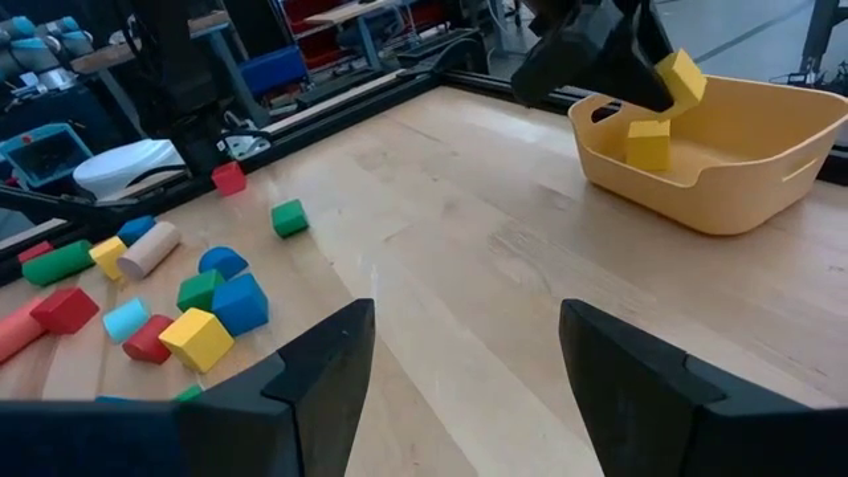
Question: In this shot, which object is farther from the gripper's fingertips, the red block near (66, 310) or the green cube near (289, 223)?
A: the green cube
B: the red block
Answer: B: the red block

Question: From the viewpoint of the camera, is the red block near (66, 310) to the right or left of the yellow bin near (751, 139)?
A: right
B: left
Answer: B: left

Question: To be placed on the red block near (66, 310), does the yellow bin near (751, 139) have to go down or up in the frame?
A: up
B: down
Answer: B: down

